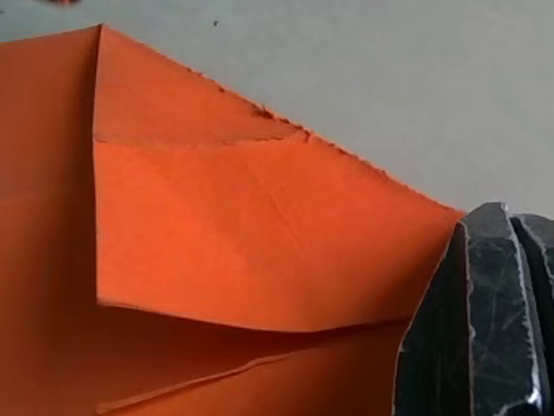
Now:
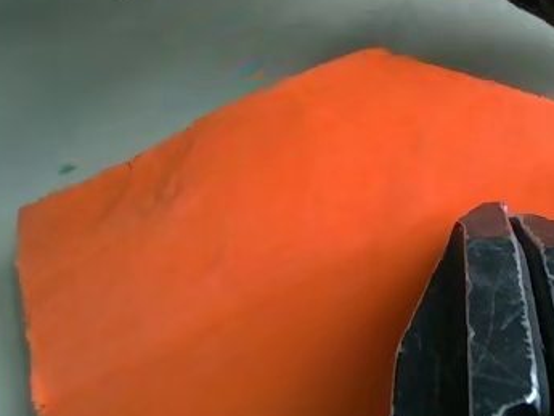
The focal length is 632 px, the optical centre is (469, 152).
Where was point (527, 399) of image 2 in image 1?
on the gripper
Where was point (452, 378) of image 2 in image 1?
on the gripper
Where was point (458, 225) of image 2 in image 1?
on the gripper
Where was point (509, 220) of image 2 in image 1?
on the gripper
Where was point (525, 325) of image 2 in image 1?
on the gripper
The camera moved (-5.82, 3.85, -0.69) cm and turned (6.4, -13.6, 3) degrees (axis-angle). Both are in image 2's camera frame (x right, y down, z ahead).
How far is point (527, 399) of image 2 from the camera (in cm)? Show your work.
Same point in image 1: it moves with the camera, so can't triangulate
Estimated depth ≈ 5.8 cm
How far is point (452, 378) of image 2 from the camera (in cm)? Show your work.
Same point in image 1: it moves with the camera, so can't triangulate
Estimated depth ≈ 6.2 cm
